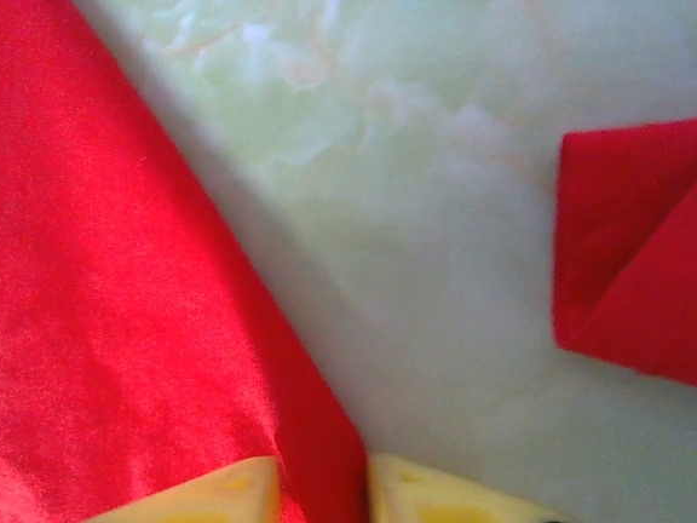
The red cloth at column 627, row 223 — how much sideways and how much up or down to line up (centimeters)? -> It needs 4.4 cm to the right and 5.3 cm up.
